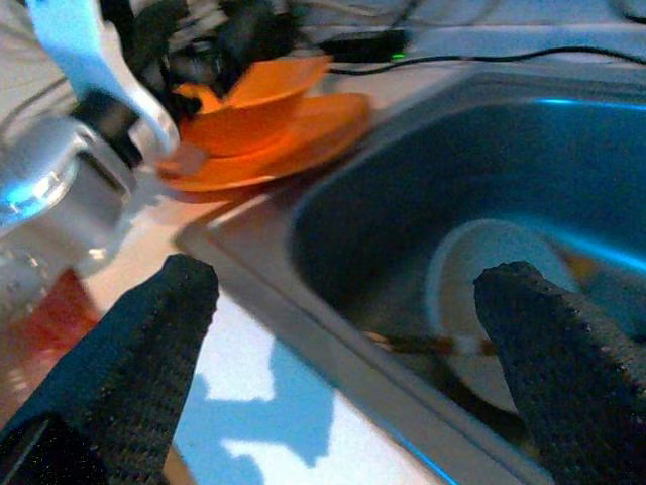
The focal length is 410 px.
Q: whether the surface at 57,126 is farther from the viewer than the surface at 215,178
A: no
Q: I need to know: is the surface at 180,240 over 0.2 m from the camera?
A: yes
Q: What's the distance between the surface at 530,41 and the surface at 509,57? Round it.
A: 0.03 m
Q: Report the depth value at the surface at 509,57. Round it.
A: 0.50 m
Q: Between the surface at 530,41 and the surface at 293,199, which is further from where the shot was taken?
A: the surface at 530,41
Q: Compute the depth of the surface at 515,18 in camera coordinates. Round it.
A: 0.50 m
